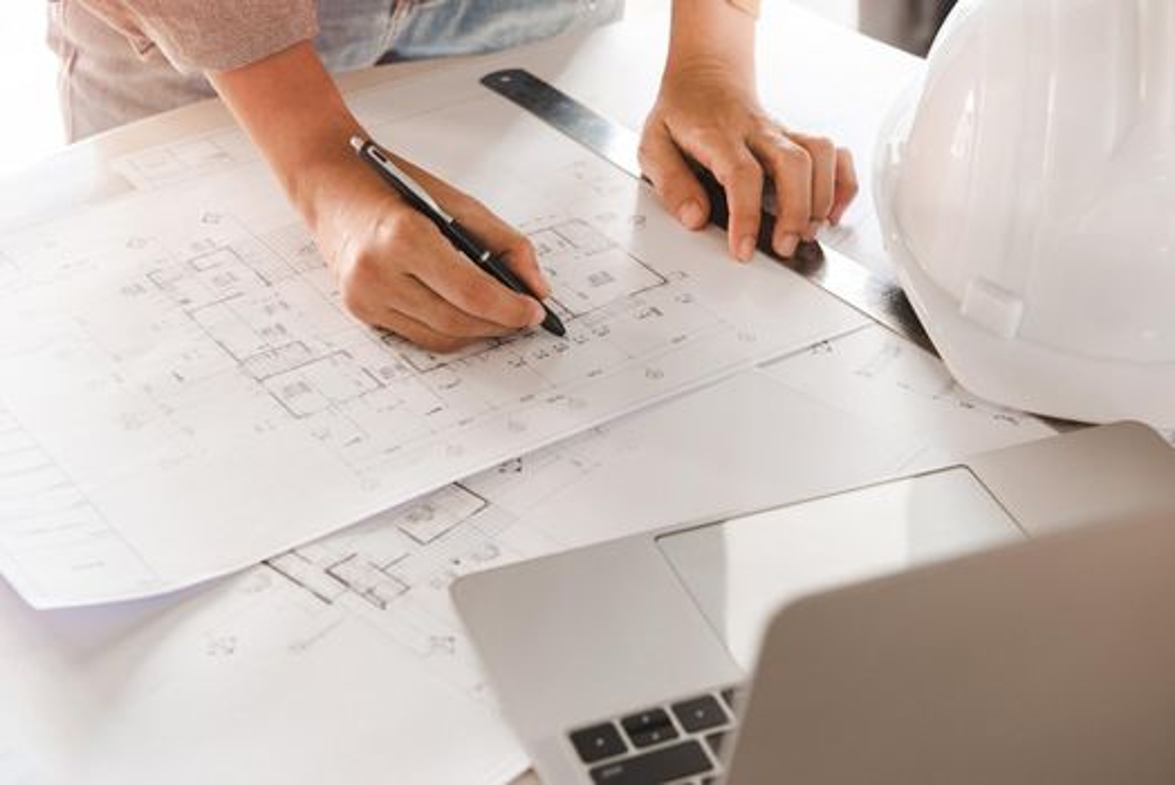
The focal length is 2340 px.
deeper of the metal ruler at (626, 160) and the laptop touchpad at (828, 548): The metal ruler
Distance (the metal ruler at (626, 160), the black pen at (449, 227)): 15 cm
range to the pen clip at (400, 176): 105 cm
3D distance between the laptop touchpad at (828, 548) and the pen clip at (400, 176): 28 cm
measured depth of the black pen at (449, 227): 103 cm
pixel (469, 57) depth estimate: 124 cm
